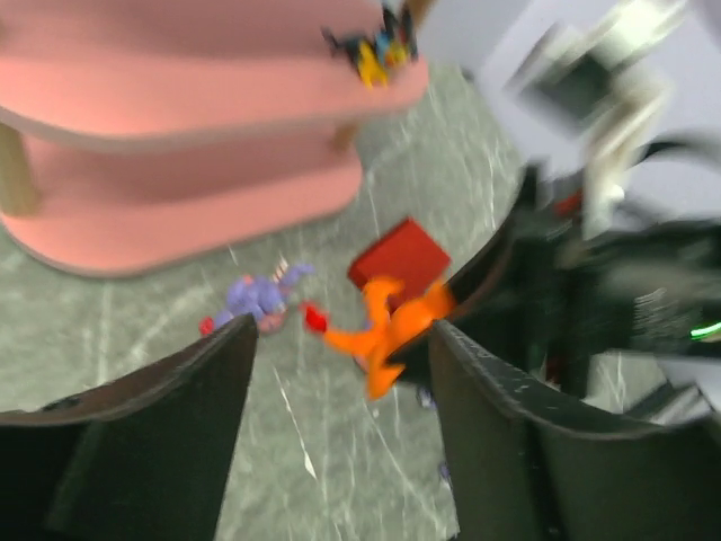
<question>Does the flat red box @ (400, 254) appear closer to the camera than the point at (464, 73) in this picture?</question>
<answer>Yes</answer>
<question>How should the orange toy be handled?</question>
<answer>Grip it gently around its thicker body rather than by its thin, protruding parts.</answer>
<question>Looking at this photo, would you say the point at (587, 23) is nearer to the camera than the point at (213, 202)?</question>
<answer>No</answer>
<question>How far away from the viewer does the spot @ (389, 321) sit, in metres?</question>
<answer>About 0.245 m</answer>
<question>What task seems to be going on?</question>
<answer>Small toy figures seem to be getting picked up from the floor, perhaps to go on the pink shelves.</answer>
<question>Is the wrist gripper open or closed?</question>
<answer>The gripper is open, with a clear gap between its two black fingers.</answer>
